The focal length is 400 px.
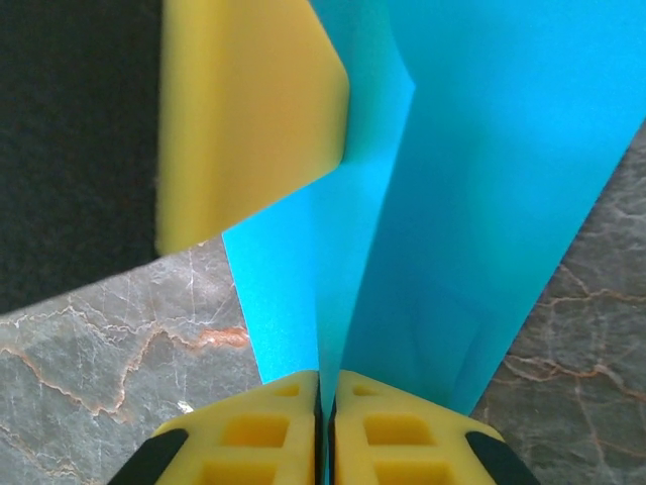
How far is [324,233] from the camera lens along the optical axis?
0.095 metres

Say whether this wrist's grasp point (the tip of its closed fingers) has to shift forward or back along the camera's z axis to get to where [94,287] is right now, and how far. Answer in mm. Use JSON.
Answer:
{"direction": "forward", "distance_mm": 57}

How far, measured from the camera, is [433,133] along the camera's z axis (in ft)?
0.257

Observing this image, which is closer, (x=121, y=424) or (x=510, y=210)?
(x=510, y=210)

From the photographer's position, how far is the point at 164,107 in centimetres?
3.4

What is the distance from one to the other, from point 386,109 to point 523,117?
26mm

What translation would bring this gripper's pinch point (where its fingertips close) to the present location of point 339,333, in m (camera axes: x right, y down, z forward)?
(0.003, -0.012, 0.002)

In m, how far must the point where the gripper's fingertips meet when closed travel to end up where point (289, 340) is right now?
0.017

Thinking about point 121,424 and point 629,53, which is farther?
point 121,424

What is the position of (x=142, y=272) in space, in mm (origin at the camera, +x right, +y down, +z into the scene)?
(-63, 11, 135)

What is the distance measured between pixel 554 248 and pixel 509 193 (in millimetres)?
13

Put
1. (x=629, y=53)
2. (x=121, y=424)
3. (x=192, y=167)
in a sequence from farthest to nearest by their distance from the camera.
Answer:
(x=121, y=424) > (x=629, y=53) > (x=192, y=167)

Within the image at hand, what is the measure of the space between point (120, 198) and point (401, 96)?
0.062 meters

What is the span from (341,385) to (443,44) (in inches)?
2.76

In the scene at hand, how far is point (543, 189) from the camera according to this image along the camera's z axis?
7.1cm

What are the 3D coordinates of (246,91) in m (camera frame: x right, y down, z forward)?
(-0.008, -0.015, 0.039)

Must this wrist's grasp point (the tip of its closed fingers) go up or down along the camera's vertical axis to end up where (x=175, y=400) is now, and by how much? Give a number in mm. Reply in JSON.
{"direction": "down", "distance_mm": 18}

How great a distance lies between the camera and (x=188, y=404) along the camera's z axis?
0.413ft

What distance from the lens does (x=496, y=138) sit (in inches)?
2.89

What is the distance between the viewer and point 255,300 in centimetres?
10.7

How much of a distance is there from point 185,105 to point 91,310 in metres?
0.147

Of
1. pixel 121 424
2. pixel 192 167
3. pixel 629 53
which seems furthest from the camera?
pixel 121 424

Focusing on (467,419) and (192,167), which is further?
(467,419)

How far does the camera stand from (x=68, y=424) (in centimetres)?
16.5

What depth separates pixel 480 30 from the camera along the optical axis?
72 mm

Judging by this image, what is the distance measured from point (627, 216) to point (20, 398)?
24.3 cm

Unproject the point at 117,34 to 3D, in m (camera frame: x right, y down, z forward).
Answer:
(-0.017, -0.016, 0.031)
